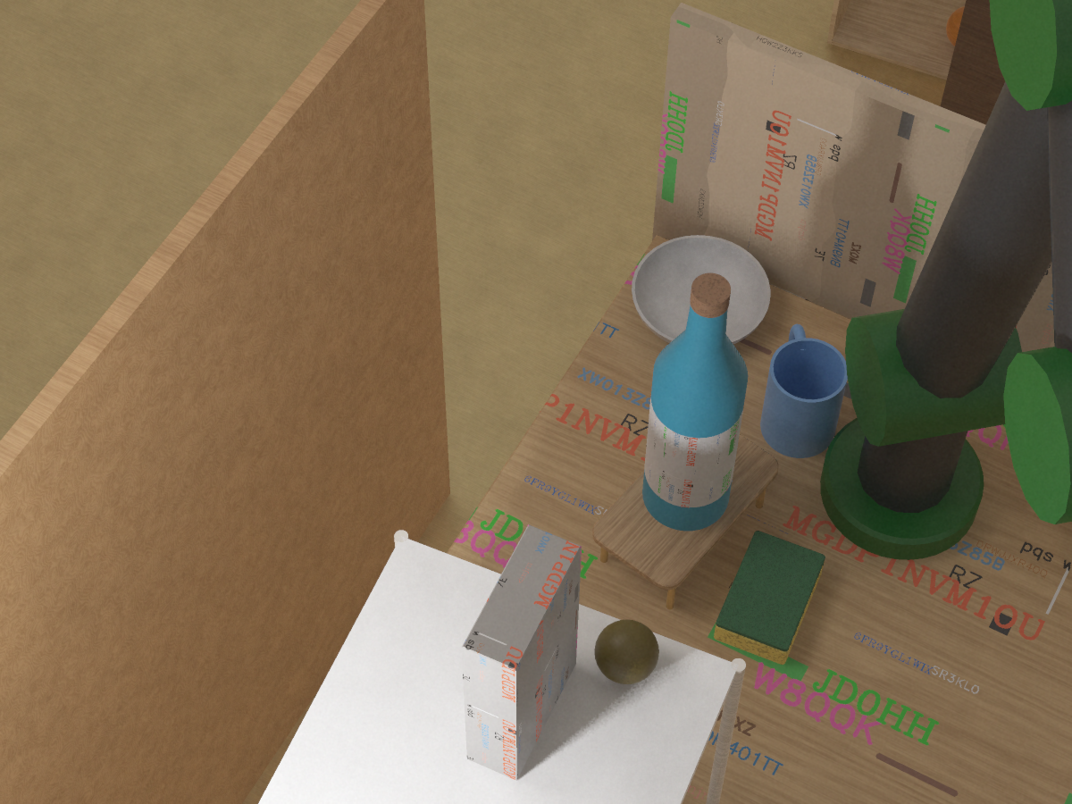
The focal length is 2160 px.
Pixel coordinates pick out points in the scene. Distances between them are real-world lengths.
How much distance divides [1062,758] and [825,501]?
304 millimetres

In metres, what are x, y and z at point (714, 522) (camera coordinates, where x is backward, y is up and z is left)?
(-1.870, -0.104, -0.154)

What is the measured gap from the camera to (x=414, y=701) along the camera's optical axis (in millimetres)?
1523

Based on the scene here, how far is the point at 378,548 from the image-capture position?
2624 mm

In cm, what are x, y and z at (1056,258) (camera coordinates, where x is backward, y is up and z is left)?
(-133.0, 8.8, -32.0)

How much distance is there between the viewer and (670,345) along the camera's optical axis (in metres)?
1.718

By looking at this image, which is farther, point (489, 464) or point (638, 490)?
point (489, 464)

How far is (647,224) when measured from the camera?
3.043m

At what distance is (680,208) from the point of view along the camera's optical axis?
2.094 meters

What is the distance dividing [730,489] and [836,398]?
0.136 m

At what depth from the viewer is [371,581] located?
265.2 centimetres

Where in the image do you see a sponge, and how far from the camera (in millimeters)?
(769,597), 1865 millimeters

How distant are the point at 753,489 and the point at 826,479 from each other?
0.261ft

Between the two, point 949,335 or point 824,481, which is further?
point 824,481

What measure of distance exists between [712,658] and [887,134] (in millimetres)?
554

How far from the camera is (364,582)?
2631mm

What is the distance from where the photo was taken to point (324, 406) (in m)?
2.256

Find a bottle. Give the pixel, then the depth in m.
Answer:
[695,415], 1.715 m

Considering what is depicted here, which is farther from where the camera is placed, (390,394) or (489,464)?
(489,464)
